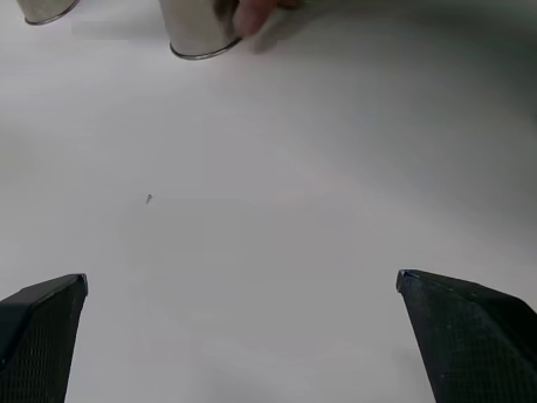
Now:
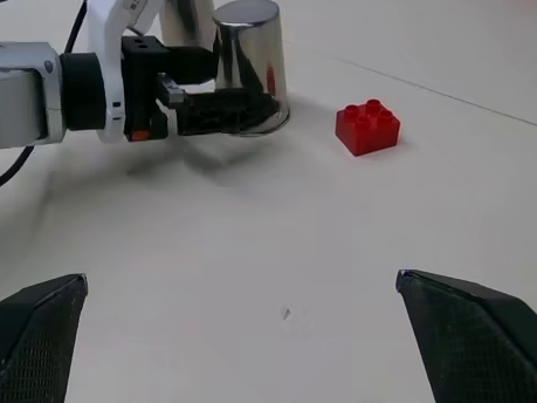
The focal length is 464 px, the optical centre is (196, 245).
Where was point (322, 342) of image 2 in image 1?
[159, 243]
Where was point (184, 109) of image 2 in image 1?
moved
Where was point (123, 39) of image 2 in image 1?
moved
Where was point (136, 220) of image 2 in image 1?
out of view
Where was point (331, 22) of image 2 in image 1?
out of view
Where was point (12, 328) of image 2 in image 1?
on the gripper
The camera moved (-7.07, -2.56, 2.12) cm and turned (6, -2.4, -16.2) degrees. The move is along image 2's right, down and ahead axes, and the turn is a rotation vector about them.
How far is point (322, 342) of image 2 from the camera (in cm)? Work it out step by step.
In image 1: (159, 243)
Lens distortion: small
Without the rotation = (159, 243) rotated by (-6, 2.4, 16.2) degrees = (173, 283)
Parallax in x = 173 - 322 = -149 px
Pixels from centre = 173 - 196 = -23 px
Depth = (focal length · move right - pixels from centre · move ahead) / parallax = (464 · (-7.07) - (-23) · 2.12) / (-149) = (-3280.48 - (-48.76)) / (-149) = -3231.72 / (-149) = 21.7 cm
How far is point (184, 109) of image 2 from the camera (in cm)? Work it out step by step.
In image 1: it moved, so can't triangulate
Depth by eye ≈ 28.4 cm
